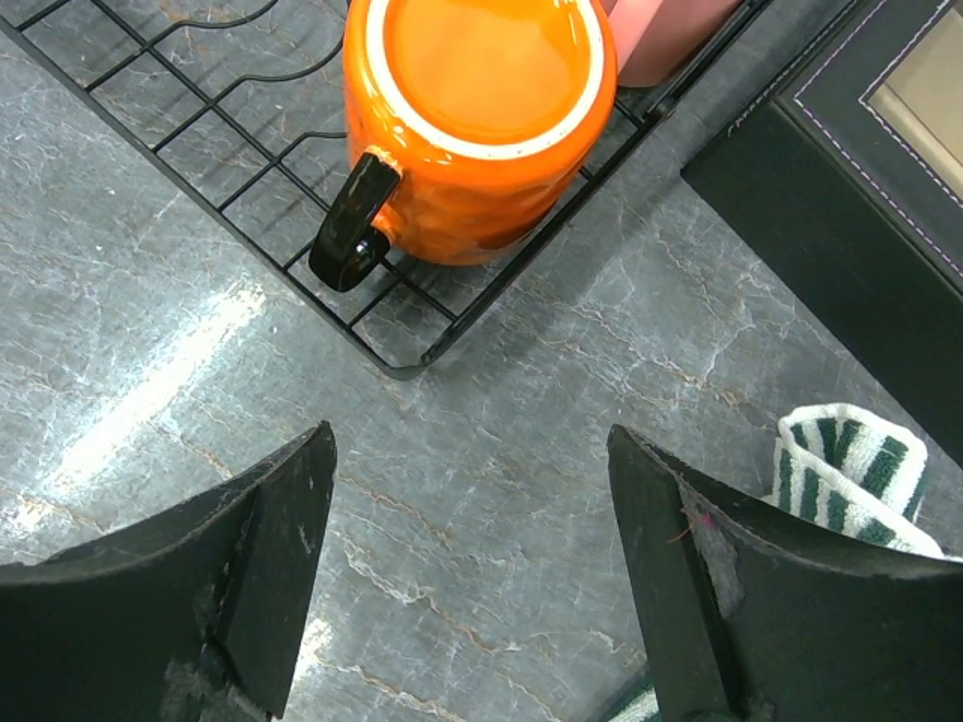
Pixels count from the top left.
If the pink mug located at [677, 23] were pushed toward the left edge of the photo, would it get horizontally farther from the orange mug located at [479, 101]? no
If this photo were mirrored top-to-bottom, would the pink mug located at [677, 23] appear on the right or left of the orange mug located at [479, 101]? right
